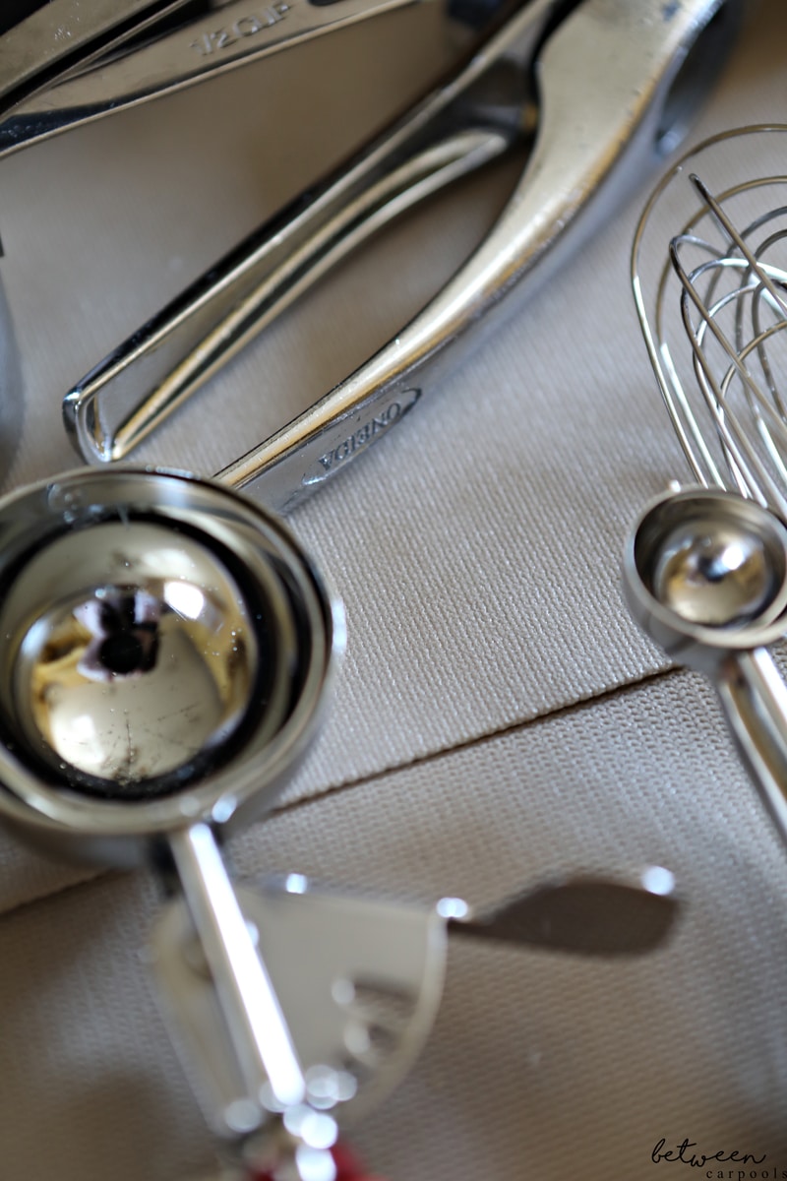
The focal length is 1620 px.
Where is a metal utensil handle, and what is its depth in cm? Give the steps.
Location: (250, 295)
Edges: (70, 433), (484, 129)
Size in pixels = √((484 - 70)² + (433 - 129)²) = 514 px
Physical size ≈ 10.0 cm
Distance = focal length · physical size / size in pixels = 1620 · 10.0 / 514 = 31.5 cm
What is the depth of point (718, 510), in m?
0.263
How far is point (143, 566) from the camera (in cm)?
26.0
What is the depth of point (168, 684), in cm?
25.4
